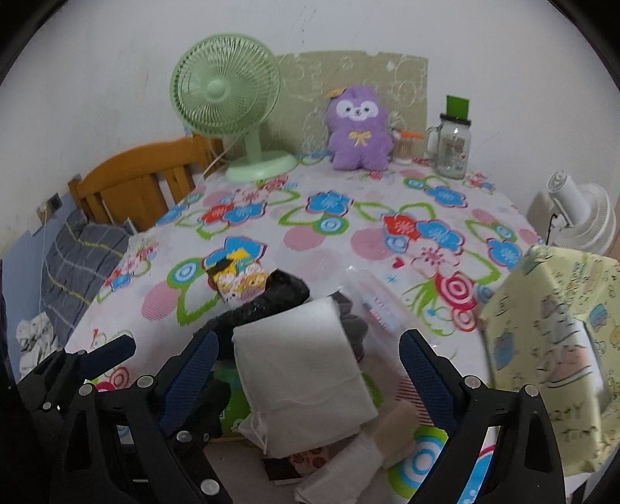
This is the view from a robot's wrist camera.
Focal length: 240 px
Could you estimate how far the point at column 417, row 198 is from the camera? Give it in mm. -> Around 363 mm
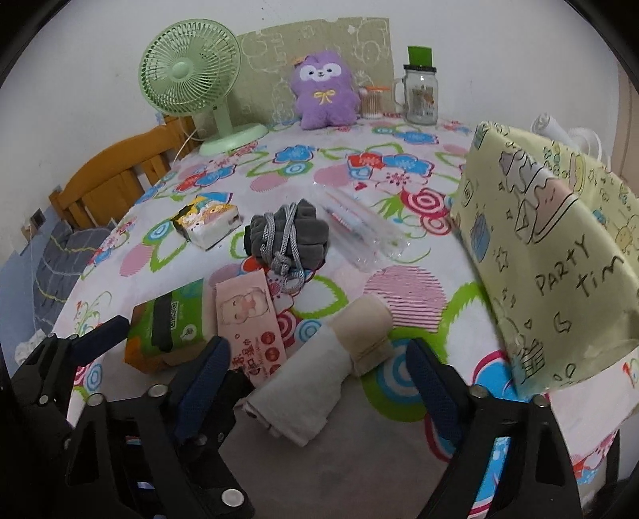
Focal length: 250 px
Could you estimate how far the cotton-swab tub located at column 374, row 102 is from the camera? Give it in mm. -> Around 450 mm
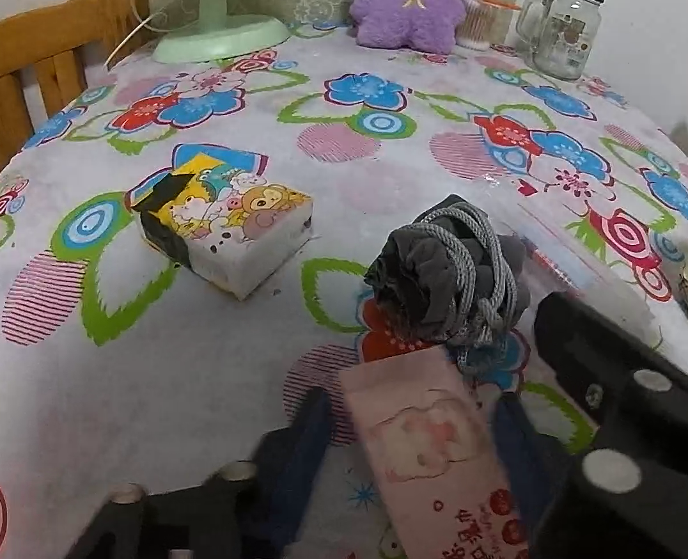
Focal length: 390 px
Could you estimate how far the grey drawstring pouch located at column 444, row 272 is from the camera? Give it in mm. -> Around 121 mm
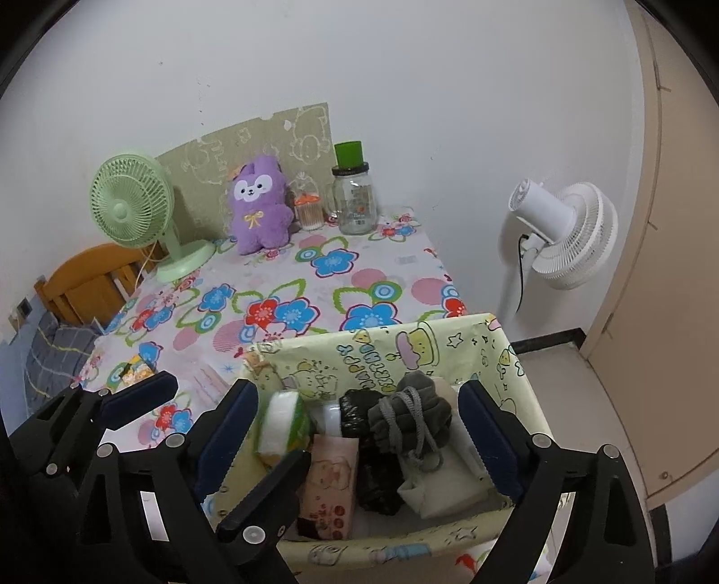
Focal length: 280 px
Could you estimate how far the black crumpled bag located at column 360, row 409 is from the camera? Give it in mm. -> Around 202 mm
